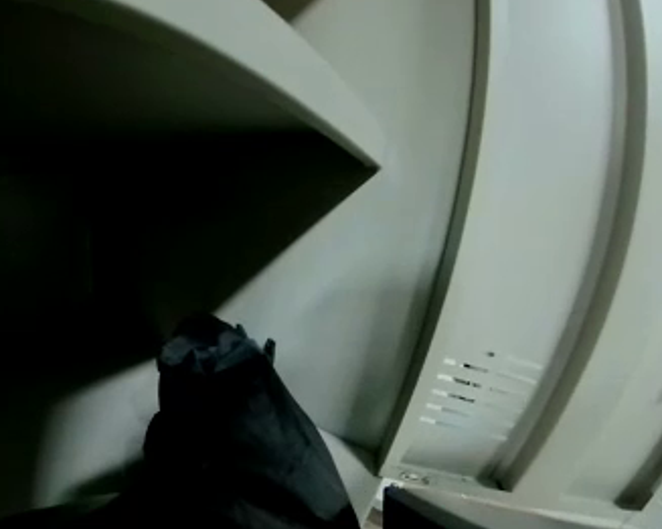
The distance between the camera and the point at (490, 455) comes out to 184 mm.
The estimated distance from the point at (292, 298) to the point at (547, 422) is 196 mm.
The depth of the point at (387, 262) is 196 mm.
